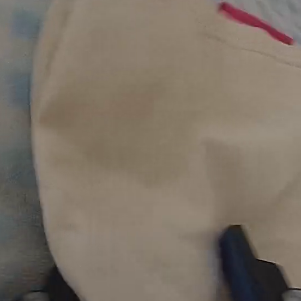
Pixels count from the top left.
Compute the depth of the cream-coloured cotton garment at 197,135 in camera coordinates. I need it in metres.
~0.129m
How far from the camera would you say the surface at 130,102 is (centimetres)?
~12.1cm
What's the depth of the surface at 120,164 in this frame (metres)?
~0.113m
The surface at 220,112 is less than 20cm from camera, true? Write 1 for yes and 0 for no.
1
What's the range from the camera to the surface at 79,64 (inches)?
~4.5in
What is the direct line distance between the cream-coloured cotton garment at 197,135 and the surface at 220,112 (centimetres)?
~1.7cm
